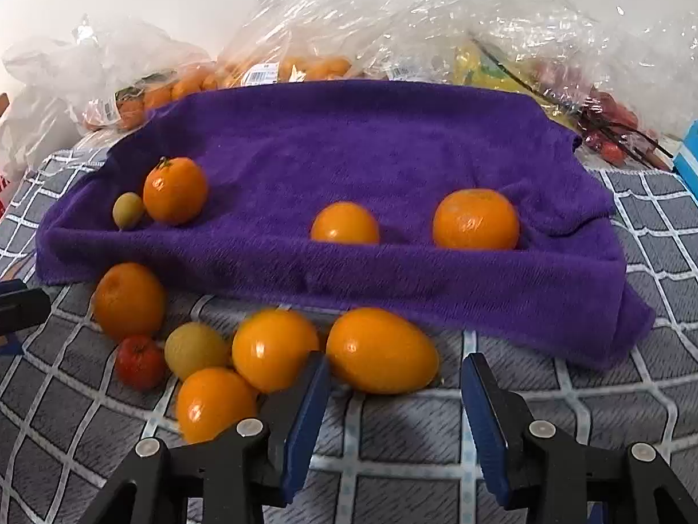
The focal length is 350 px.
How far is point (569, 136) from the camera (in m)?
0.233
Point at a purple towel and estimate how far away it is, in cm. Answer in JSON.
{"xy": [279, 151], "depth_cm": 25.0}
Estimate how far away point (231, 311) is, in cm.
15.1
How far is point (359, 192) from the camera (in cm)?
21.4
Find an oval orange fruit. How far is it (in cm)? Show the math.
Location: (470, 219)
Endpoints: (433, 219), (518, 219)
Apparent size = 518 - 433 = 85 px
Real size: about 4.0 cm
Depth = focal length * real size / apparent size = 350 * 4.0 / 85 = 16.5 cm
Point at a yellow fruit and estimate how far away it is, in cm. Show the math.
Location: (375, 351)
Endpoints: (329, 333), (435, 375)
Apparent size = sqrt((435 - 329)^2 + (375 - 333)^2) = 114 px
Real size: about 4.2 cm
Depth = focal length * real size / apparent size = 350 * 4.2 / 114 = 12.9 cm
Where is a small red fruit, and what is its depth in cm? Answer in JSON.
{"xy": [138, 361], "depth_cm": 11.6}
